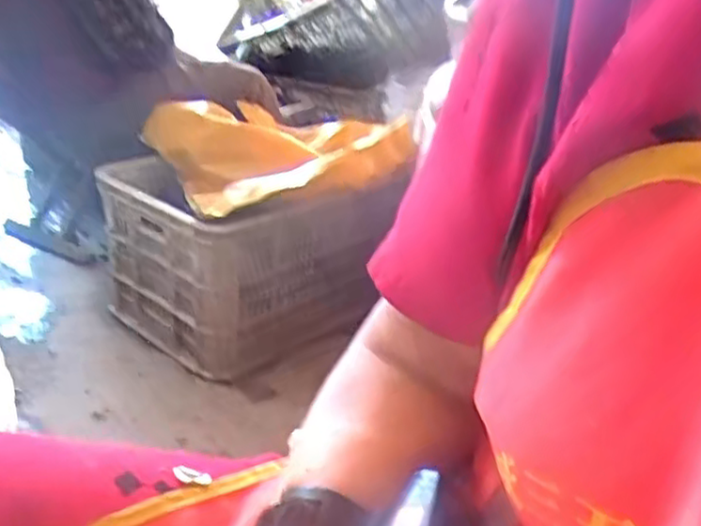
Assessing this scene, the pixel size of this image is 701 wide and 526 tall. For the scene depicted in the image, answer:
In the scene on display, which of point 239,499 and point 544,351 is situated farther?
point 239,499

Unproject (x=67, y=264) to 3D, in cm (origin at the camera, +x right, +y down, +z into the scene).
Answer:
(-62.9, 0.3, 161.4)

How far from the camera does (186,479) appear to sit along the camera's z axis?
0.412 metres

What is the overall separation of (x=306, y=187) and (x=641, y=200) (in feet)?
3.118

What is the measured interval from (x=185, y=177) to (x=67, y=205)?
66.3cm

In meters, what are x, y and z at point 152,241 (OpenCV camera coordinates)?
(-0.351, -0.037, 1.289)

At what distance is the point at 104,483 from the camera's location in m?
0.408

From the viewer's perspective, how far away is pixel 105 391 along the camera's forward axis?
1249 mm

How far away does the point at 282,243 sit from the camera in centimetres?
115.5

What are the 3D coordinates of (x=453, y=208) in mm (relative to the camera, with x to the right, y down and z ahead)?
(38, -21, 271)

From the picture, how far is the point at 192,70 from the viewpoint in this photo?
181.7 centimetres

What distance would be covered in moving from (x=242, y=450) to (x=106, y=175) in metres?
0.550

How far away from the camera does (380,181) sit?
1227mm

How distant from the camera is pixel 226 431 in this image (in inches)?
50.32

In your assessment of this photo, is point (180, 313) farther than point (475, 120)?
Yes

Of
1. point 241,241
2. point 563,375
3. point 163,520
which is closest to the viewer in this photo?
point 563,375

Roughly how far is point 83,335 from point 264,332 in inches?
13.83

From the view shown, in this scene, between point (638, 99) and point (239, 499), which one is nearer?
point (638, 99)

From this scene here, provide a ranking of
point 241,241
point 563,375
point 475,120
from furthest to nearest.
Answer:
point 241,241 → point 475,120 → point 563,375

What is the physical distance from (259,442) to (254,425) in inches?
1.33

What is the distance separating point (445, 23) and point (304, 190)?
2.475 ft

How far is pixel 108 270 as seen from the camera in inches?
60.32

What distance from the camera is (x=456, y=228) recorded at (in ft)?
0.899
